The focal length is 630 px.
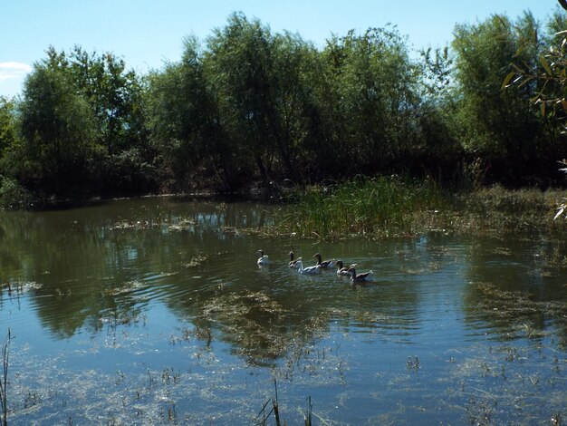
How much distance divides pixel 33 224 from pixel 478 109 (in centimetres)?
2442

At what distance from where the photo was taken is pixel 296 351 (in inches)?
406

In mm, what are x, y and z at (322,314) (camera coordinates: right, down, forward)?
(769, 1971, 12367)

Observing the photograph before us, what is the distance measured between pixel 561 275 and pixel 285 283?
6.19 meters

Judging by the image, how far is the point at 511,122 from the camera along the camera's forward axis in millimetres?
34406

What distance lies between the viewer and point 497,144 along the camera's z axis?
3550 cm

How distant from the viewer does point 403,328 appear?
438 inches

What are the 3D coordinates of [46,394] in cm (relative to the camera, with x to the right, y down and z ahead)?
(-345, 265, 923)

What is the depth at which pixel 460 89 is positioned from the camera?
3609cm

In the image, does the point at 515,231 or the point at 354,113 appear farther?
the point at 354,113

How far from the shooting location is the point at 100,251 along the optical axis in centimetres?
2153

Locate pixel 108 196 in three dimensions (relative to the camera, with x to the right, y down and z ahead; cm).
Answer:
(-1232, -118, 4456)

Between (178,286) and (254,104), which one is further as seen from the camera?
(254,104)

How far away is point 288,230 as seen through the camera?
22047 mm

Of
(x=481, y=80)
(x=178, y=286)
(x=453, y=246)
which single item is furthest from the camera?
(x=481, y=80)

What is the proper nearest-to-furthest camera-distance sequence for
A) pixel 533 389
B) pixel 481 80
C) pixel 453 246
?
1. pixel 533 389
2. pixel 453 246
3. pixel 481 80

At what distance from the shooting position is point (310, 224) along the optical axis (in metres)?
21.0

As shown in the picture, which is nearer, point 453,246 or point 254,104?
point 453,246

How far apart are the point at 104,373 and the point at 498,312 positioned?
7081mm

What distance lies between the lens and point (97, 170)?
4616cm

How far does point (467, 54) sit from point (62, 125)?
2663 centimetres

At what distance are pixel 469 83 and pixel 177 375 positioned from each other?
29856 millimetres

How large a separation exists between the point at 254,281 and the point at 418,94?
81.1 feet
